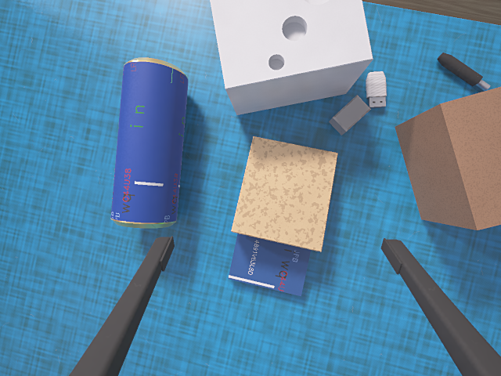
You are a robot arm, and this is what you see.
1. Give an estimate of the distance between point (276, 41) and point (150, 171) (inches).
5.2 inches
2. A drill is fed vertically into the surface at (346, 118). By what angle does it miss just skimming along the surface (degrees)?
90 degrees
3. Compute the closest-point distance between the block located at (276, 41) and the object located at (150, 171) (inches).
1.4 inches
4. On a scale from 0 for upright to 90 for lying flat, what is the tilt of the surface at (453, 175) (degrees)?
0 degrees
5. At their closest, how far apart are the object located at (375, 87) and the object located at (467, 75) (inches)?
1.9 inches
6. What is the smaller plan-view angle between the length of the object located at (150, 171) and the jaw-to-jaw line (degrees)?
86 degrees
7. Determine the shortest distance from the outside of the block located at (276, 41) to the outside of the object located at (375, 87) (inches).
0.7 inches
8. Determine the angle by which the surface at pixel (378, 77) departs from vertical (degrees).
85 degrees
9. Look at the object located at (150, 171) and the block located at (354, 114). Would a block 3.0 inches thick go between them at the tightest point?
Yep
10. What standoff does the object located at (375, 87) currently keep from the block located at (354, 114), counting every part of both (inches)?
0.2 inches
